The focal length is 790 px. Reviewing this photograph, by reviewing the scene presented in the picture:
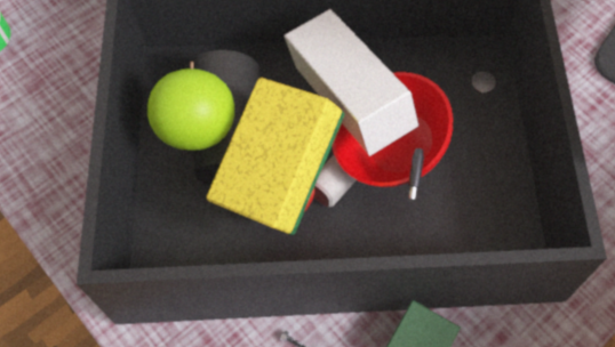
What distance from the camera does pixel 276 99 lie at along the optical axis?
0.65 meters

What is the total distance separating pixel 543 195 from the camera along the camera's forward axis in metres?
0.72

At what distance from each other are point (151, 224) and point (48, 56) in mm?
226

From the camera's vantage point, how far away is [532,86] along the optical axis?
2.423 ft

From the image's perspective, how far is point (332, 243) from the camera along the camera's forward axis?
73.0 cm

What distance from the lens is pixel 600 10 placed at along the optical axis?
837mm

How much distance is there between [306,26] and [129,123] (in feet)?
0.62

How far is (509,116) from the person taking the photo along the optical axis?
0.78 metres

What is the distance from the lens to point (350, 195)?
74.9 cm

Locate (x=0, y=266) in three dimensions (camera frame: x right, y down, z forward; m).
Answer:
(-0.552, 0.167, 1.462)

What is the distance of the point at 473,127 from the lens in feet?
2.55

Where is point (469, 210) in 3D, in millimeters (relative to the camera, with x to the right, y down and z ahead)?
(153, 35, 739)

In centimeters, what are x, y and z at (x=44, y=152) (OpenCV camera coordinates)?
(-25.6, -2.1, 78.1)

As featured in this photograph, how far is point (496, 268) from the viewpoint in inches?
23.86
